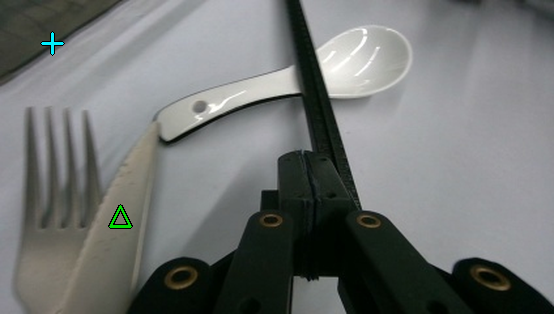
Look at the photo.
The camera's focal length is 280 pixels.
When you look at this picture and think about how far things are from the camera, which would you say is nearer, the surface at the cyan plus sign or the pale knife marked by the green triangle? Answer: the pale knife marked by the green triangle
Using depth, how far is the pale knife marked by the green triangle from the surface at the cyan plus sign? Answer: 3.5 inches
